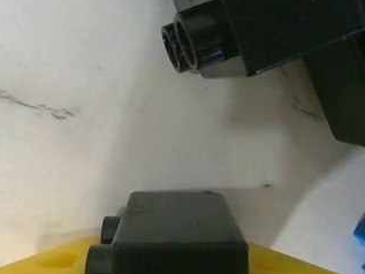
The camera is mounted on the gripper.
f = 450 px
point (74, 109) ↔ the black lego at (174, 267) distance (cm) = 4
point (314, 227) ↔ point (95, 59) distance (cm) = 6
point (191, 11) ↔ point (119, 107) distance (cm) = 3
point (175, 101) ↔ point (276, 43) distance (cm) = 3
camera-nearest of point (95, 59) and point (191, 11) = point (191, 11)
